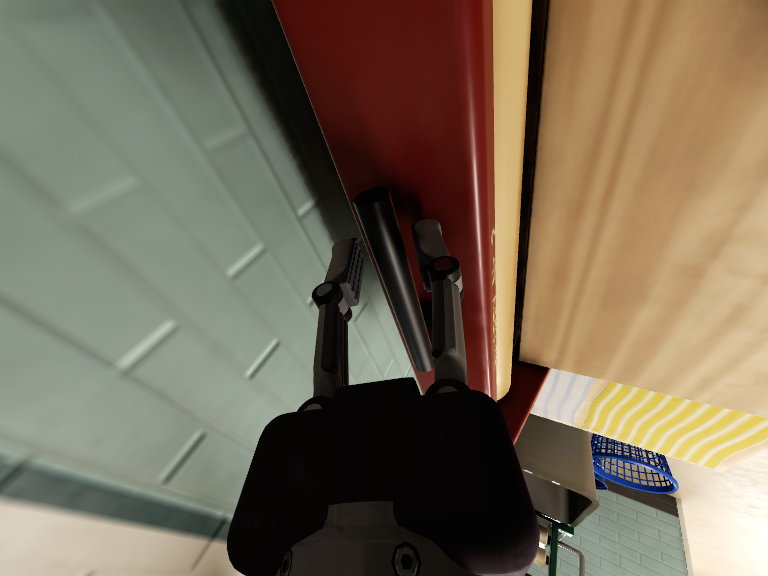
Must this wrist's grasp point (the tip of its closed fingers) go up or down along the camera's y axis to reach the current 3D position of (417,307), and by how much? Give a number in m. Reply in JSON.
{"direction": "down", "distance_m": 0.024}

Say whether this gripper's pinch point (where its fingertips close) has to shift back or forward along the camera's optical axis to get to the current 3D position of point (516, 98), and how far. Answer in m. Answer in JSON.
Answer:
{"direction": "forward", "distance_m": 0.045}

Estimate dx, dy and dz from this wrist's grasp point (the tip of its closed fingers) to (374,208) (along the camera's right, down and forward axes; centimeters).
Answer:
(-0.5, -1.9, -1.7)

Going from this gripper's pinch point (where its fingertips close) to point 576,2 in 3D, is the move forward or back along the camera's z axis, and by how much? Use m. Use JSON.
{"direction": "forward", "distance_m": 0.057}

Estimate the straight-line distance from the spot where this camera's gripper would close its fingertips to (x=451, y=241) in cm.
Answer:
4.0

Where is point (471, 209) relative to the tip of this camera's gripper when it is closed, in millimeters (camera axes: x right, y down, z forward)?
(40, -24, 0)

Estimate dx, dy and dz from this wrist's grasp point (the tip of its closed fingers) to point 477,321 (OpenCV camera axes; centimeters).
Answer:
(6.1, 3.5, 5.4)

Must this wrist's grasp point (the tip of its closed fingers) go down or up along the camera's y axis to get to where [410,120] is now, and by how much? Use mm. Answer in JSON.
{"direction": "up", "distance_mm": 56}

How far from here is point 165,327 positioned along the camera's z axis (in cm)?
28.1

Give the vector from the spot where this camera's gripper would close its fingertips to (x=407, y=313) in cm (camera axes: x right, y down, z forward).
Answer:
(1.2, 2.7, 2.5)

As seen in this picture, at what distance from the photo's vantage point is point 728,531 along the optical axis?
2.16 m

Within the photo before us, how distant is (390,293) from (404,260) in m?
0.02

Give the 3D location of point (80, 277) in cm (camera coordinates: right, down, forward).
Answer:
(-24.9, -0.9, 22.6)

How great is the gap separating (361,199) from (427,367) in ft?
0.41

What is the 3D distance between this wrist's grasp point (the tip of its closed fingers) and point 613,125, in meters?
0.23

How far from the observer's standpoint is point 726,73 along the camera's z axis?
0.18 meters

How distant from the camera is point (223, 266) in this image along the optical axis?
12.77 inches

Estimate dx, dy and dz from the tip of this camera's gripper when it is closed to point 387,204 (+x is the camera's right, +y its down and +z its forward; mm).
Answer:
(0, -22, -15)

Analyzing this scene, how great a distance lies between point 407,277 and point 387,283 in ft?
0.04

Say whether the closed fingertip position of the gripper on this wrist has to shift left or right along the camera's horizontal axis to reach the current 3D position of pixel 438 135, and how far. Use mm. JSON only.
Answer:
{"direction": "right", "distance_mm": 21}
